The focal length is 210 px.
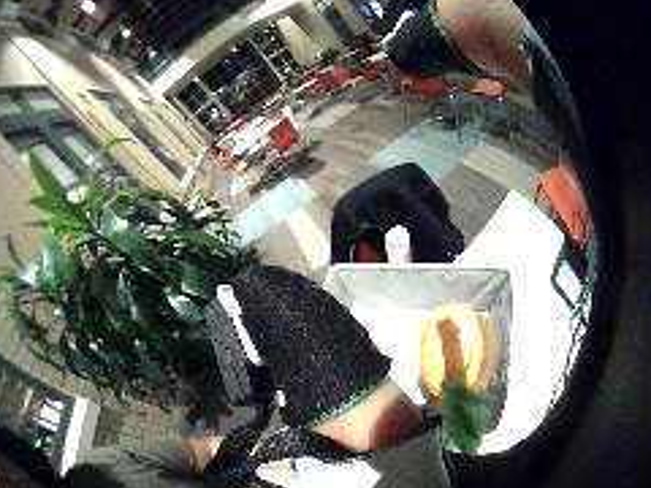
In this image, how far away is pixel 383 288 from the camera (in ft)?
1.41

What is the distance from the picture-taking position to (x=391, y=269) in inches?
14.78

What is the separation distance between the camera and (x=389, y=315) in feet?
1.53

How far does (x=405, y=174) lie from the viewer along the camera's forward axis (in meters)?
0.69

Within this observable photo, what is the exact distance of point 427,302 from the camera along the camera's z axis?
417 millimetres

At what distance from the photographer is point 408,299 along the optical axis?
43.0 cm
